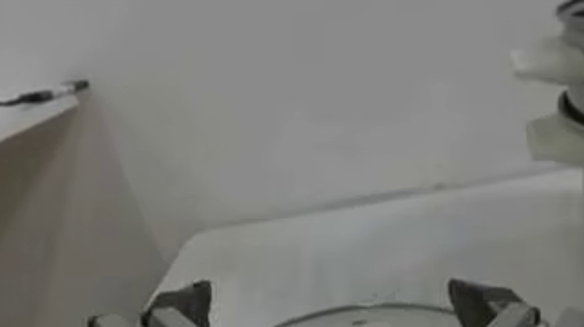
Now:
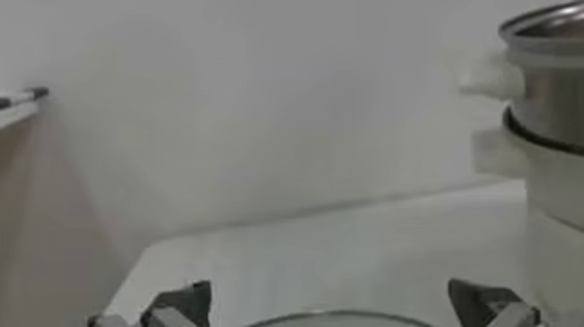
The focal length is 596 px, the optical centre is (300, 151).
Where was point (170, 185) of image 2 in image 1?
[210, 177]
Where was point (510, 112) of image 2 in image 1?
[567, 99]
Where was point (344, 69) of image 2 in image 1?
[386, 57]
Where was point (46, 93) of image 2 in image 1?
[86, 85]
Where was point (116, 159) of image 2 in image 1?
[156, 151]
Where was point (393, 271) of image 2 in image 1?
[441, 264]
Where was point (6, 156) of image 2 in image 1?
[48, 149]
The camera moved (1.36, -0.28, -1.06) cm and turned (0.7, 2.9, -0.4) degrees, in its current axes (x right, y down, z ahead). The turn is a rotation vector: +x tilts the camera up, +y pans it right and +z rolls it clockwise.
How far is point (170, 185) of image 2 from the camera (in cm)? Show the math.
In image 1: (210, 177)
Lens distortion: small
Without the rotation = (210, 177) rotated by (-0.7, -2.9, 0.4) degrees = (179, 184)
Parallax in x = 179 − 170 = 9 px, too small to triangulate
Depth by eye ≈ 76.6 cm
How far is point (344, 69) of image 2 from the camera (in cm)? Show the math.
In image 1: (386, 57)
Lens distortion: small
Without the rotation = (386, 57) rotated by (-0.7, -2.9, 0.4) degrees = (356, 65)
Parallax in x = 356 − 344 = 12 px
Pixels from centre = 356 − 300 = 56 px
Depth = (focal length × move right − pixels from centre × move ahead) / parallax = (596 × 1.36 − 56 × (-1.06)) / 12 = (810.56 − (-59.36)) / 12 = 869.92 / 12 = 72.5 cm
